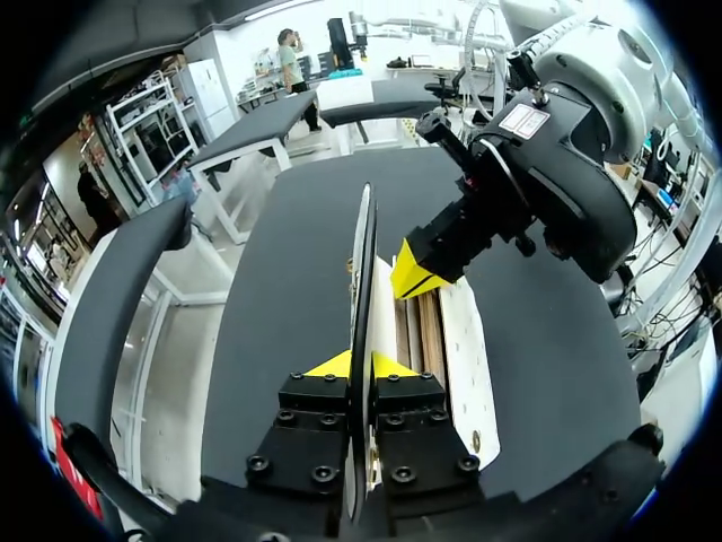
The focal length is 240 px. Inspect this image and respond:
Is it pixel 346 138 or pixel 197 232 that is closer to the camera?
pixel 197 232

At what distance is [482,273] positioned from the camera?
35.4 cm

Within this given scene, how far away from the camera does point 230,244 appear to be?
6.204 feet

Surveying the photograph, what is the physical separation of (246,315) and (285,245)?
163mm

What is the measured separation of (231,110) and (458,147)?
5274 mm

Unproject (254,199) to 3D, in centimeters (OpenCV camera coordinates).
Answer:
(-111.1, -72.8, 225.6)

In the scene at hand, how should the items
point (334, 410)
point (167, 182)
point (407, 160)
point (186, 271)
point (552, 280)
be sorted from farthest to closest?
point (167, 182)
point (186, 271)
point (407, 160)
point (552, 280)
point (334, 410)

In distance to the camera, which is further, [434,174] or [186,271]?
[186,271]

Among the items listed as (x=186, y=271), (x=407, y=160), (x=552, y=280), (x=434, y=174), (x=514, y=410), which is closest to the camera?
(x=514, y=410)

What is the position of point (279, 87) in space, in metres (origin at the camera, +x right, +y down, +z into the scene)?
(-1.634, -3.642, 3.575)

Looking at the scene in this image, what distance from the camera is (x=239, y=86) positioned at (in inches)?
133.55

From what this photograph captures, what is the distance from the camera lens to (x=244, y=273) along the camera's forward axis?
1.425 ft

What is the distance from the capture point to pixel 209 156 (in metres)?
1.14

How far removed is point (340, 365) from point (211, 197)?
5.797 ft

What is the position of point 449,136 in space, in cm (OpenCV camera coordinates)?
(4.5, -6.7, 10.1)

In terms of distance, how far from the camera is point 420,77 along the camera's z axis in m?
3.31

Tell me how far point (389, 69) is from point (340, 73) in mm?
2830

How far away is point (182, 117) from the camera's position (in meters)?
2.35

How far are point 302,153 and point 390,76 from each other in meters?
2.71

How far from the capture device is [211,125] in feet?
10.07

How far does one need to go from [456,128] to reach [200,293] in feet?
11.79

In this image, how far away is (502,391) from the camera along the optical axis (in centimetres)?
23.8

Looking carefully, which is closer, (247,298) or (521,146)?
(521,146)
